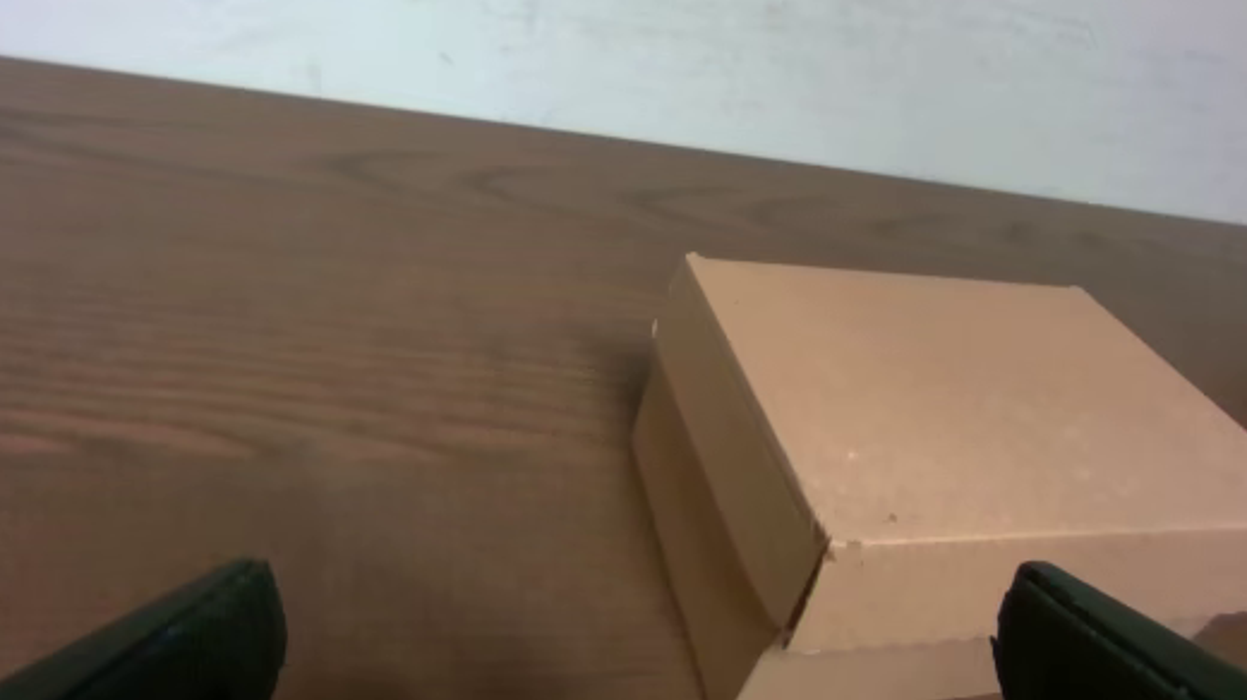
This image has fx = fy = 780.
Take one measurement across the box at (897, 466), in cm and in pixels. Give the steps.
Real size: about 21.3 cm
Endpoints: (651, 500), (1231, 421)
Size in pixels = sqrt((1231 - 651)^2 + (500 - 421)^2) = 585 px
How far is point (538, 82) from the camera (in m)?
0.60
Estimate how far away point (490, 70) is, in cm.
58.5
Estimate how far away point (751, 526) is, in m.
0.22
